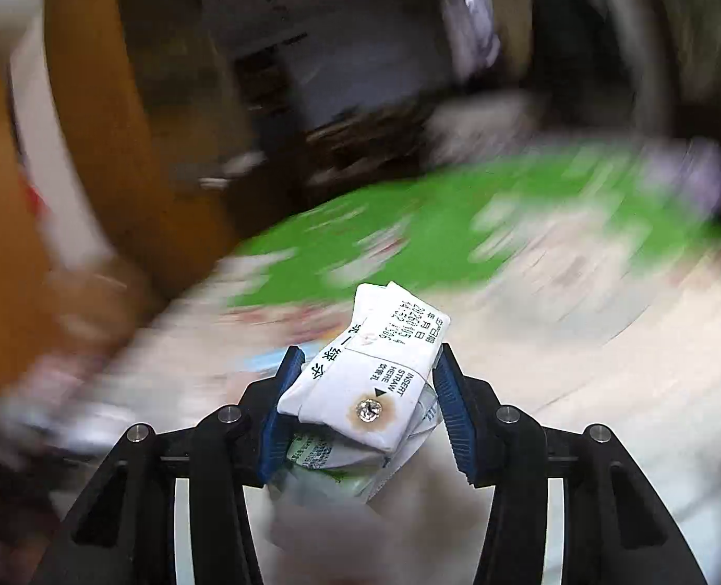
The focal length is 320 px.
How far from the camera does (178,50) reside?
0.89 meters

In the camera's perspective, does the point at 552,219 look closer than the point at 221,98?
Yes

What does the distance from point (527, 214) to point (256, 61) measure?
3293 millimetres

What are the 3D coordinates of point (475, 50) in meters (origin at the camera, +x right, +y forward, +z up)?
(0.976, 2.038, 2.048)

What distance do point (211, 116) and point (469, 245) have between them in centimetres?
131.7

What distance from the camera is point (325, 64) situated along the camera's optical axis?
2541mm

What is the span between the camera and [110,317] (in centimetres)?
76.9

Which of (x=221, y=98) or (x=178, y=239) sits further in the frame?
(x=221, y=98)

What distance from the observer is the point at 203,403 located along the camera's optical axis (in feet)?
0.99

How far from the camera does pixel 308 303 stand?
1.295 feet

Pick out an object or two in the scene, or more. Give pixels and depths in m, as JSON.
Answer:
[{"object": "green-printed wrapper", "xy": [322, 460], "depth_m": 0.084}, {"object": "flattened white drink carton", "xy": [369, 381], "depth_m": 0.092}]

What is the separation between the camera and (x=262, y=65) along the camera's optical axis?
251.5 cm

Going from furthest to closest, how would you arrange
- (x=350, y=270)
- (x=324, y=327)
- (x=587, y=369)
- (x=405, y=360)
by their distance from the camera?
(x=350, y=270), (x=324, y=327), (x=587, y=369), (x=405, y=360)

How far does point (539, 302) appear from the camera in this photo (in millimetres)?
252

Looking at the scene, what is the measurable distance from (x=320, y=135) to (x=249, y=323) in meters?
1.56

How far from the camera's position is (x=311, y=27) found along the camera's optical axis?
7.552 ft

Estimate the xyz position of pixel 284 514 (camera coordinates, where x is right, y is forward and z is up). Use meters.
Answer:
(-0.053, 0.178, -0.153)

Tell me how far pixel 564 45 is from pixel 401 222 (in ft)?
3.65
